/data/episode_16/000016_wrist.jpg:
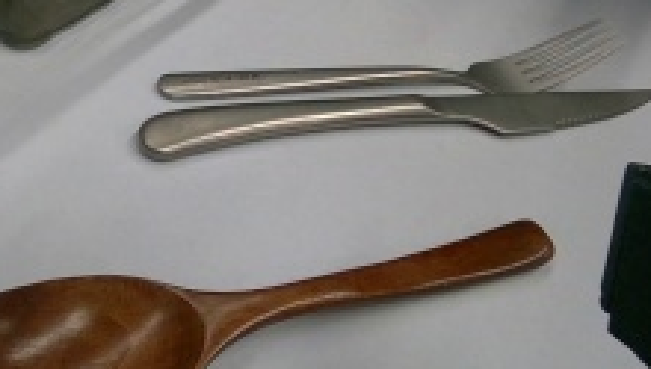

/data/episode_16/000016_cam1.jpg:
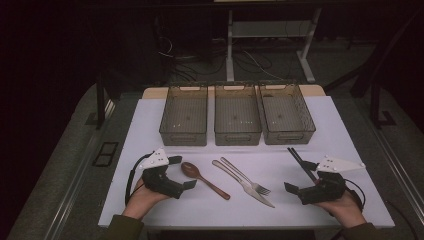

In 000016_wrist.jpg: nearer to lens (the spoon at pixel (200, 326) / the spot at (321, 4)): The spoon at pixel (200, 326).
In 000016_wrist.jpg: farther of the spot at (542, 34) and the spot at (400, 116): The spot at (542, 34).
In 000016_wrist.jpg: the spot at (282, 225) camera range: 20.3 centimetres.
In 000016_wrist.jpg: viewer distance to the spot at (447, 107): 25.8 centimetres.
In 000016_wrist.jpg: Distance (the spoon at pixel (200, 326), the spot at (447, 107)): 14.1 centimetres.
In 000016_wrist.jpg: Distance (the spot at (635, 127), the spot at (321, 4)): 14.3 centimetres.
